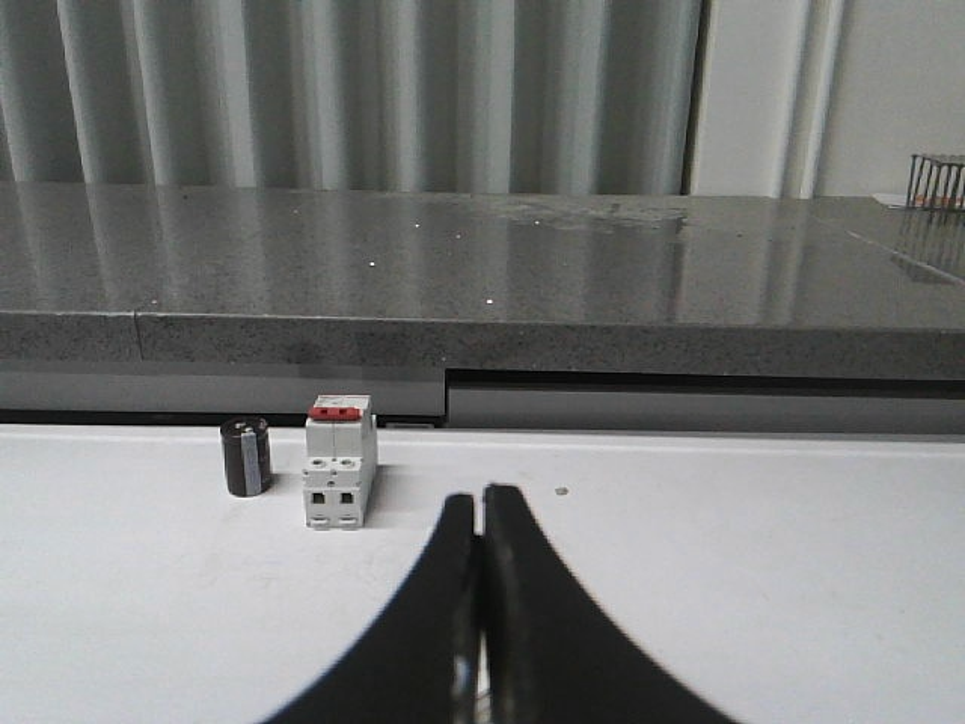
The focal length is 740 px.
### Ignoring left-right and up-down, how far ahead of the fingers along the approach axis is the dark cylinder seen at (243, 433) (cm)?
32.6

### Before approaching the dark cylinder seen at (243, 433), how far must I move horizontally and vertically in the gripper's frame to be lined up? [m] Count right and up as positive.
[-0.155, -0.149]

